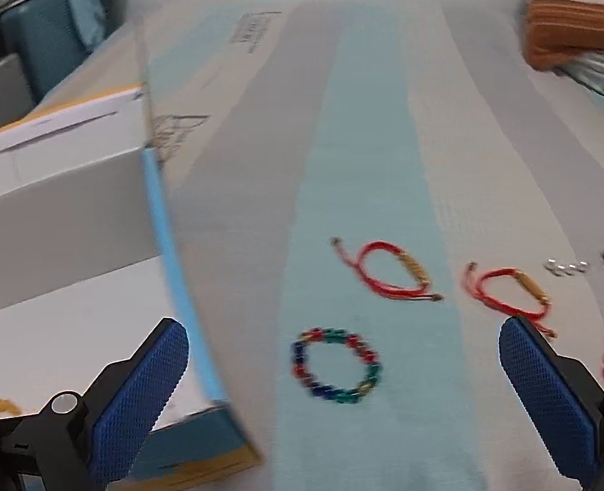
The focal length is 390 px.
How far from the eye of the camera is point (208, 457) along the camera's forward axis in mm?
189

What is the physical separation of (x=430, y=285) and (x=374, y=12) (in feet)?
3.085

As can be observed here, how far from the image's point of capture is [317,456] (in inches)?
9.41

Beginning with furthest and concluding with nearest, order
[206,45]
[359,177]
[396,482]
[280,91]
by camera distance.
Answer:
1. [206,45]
2. [280,91]
3. [359,177]
4. [396,482]

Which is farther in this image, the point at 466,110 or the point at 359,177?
the point at 466,110

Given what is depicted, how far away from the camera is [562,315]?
0.289 m

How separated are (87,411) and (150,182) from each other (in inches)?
8.65

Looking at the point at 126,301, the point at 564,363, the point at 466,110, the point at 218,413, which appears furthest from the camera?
the point at 466,110

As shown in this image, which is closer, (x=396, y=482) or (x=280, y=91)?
(x=396, y=482)

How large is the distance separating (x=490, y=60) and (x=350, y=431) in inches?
33.58

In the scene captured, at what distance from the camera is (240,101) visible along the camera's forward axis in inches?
24.97

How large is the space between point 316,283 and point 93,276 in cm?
22.6

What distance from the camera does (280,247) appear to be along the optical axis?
0.374m

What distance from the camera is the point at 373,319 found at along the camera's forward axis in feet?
1.018

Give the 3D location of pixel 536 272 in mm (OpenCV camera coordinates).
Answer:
(224, 30, 325)

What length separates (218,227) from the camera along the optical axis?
401mm

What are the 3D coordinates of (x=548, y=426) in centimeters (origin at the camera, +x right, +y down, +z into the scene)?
(5.7, 4.5, 7.2)

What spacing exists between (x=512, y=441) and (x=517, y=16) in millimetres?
1251

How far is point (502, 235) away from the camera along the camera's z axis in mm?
364

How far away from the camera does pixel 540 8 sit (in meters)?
0.650

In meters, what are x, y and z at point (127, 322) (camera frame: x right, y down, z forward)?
(-0.158, 0.070, 0.320)

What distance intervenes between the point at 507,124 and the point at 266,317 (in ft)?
1.641

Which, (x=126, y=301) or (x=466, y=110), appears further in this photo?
(x=466, y=110)
